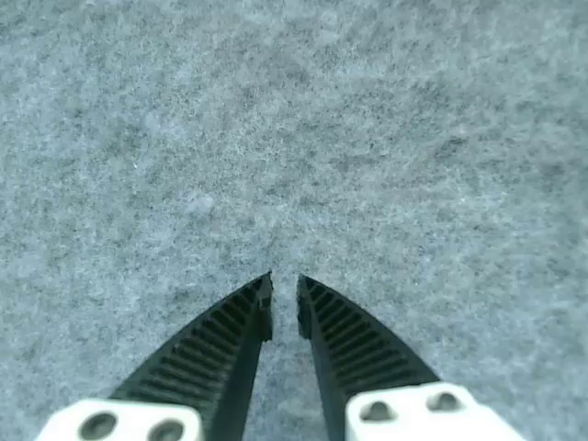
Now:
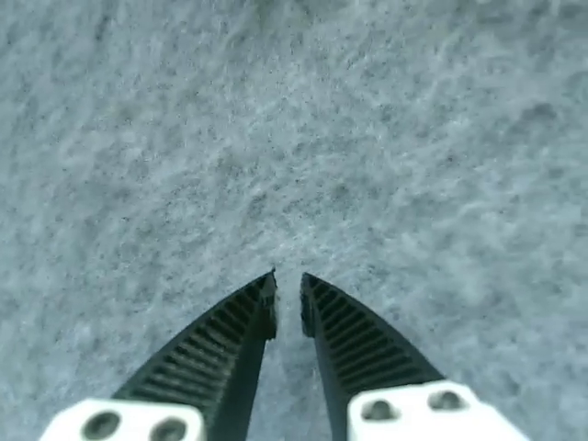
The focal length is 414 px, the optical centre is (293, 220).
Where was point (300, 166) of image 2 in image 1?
[519, 125]
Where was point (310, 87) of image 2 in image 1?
[567, 45]
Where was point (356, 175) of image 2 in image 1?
[579, 160]
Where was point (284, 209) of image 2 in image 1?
[478, 164]
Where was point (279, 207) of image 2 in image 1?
[474, 159]
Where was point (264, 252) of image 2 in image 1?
[435, 199]
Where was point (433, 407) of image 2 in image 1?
on the gripper
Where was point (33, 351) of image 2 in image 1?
[136, 198]
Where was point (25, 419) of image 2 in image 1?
[100, 261]
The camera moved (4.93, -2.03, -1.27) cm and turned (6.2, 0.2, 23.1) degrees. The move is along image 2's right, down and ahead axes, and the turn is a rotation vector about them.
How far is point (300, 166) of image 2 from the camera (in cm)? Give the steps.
Same point in image 1: (519, 125)
Lens distortion: small
Without the rotation = (519, 125) rotated by (-6.2, -0.2, -23.1) degrees = (466, 93)
Shift in x = 466 - 300 = 166 px
Pixels from centre = 466 - 293 = 173 px
Depth = (focal length * move right - pixels from centre * move ahead) / shift = (414 * 4.93 - 173 * (-1.27)) / 166 = (2041.02 - (-219.71)) / 166 = 2260.73 / 166 = 13.6 cm
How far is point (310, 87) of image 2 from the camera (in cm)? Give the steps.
Same point in image 1: (567, 45)
Lens distortion: small
Without the rotation = (567, 45) rotated by (-6.2, -0.2, -23.1) degrees = (474, 8)
Shift in x = 474 - 310 = 164 px
Pixels from centre = 474 - 293 = 181 px
Depth = (focal length * move right - pixels from centre * move ahead) / shift = (414 * 4.93 - 181 * (-1.27)) / 164 = (2041.02 - (-229.87)) / 164 = 2270.89 / 164 = 13.8 cm
